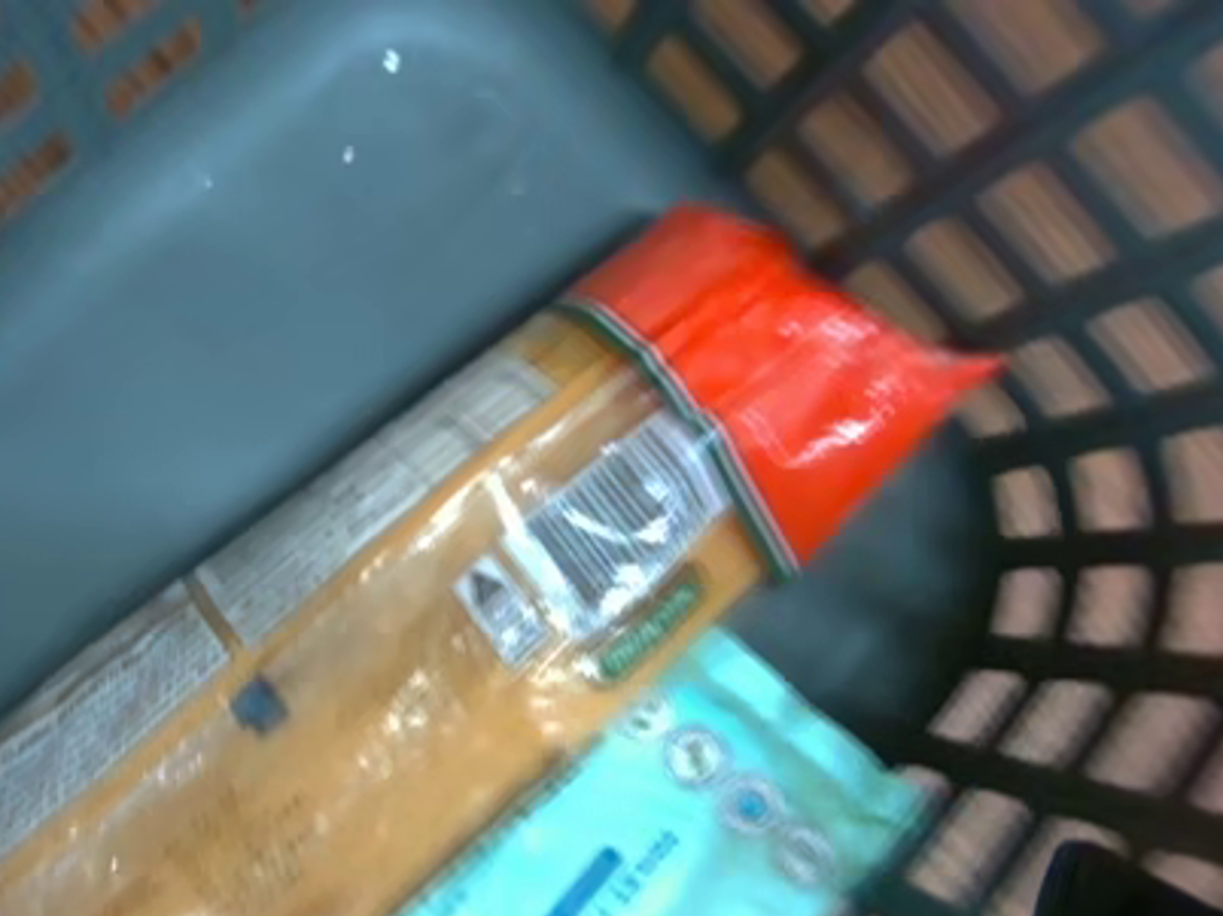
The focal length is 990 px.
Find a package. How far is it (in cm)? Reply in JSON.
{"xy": [226, 792], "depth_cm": 19.1}
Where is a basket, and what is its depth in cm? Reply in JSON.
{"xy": [1124, 625], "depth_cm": 21.5}
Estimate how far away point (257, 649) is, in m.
0.20
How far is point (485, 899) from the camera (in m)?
0.21
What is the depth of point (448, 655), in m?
0.20
